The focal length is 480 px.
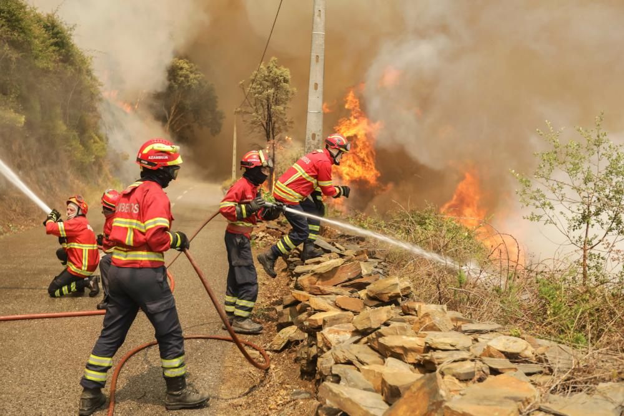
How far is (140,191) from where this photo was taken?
3.69 m

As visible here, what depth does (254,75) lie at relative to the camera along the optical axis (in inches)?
1078

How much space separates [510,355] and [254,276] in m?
3.04

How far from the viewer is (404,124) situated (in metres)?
23.6

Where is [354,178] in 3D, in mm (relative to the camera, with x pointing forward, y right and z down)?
(22172, 1964, -1397)

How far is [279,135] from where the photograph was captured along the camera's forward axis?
27.1 m

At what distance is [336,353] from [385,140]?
19.5 metres

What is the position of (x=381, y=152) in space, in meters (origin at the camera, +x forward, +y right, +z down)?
(22.95, 3.36, -2.68)

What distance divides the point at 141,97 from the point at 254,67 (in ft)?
31.4

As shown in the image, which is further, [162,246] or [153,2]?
[153,2]

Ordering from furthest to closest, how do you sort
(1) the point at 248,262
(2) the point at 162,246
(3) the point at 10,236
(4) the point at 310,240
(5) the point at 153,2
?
1. (5) the point at 153,2
2. (3) the point at 10,236
3. (4) the point at 310,240
4. (1) the point at 248,262
5. (2) the point at 162,246

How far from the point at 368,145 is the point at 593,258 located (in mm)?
16247

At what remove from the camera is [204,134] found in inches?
1673

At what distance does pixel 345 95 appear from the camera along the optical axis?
22.7 metres

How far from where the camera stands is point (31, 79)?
1531 centimetres

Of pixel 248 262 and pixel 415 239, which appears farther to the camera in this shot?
pixel 415 239

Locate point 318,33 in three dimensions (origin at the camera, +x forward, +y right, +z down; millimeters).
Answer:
(10859, 150, -3977)

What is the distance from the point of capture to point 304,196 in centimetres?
682

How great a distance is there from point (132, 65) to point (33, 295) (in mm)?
31221

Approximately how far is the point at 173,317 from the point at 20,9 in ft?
45.6

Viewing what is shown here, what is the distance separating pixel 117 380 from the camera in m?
4.20

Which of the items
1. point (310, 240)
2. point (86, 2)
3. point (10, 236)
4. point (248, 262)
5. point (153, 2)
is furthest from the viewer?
point (153, 2)

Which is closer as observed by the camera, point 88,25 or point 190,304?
point 190,304
